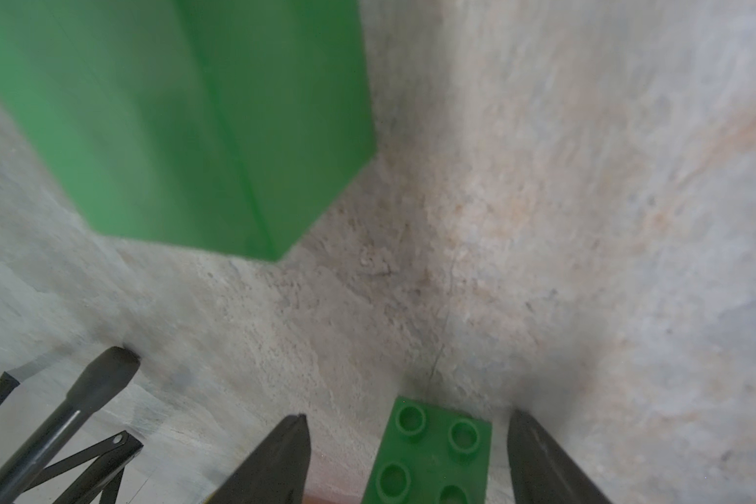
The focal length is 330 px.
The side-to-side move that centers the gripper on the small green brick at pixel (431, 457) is 6 mm to the right.
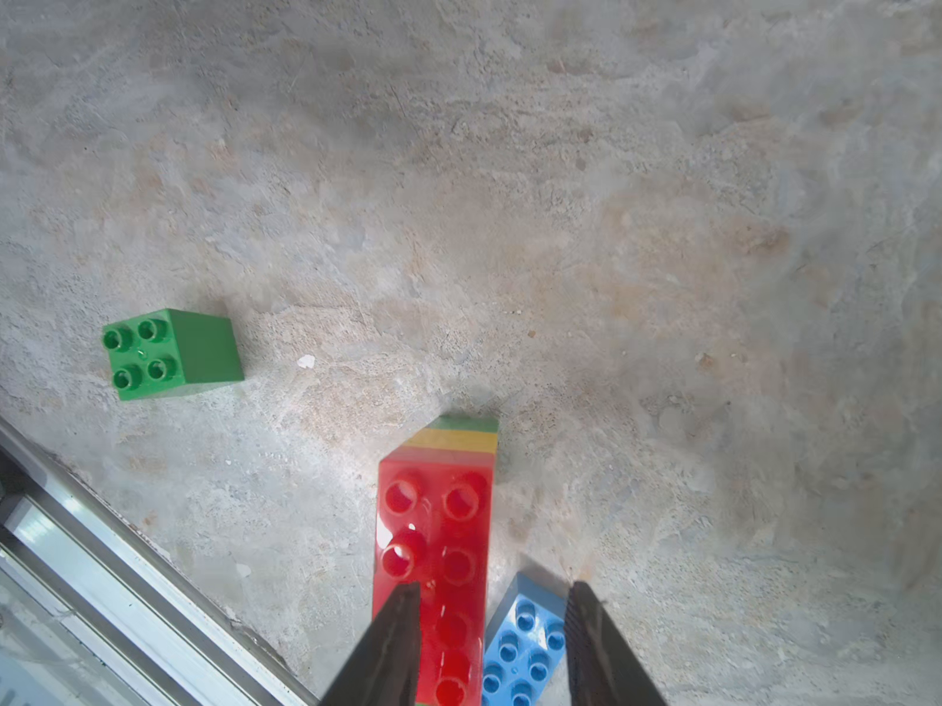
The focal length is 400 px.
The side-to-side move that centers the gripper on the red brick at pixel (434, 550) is 18 mm to the left.
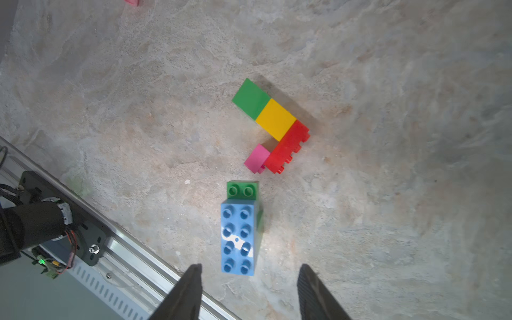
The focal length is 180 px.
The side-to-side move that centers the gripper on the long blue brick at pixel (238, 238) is 11 mm to the left.
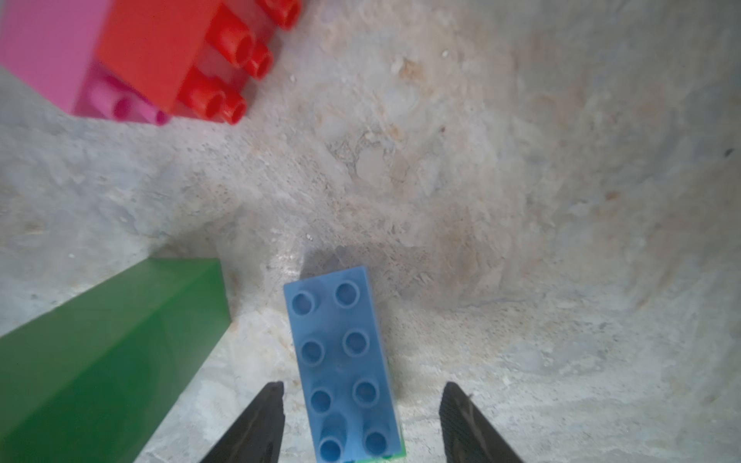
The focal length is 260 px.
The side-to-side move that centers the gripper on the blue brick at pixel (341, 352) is 8 mm to the left.
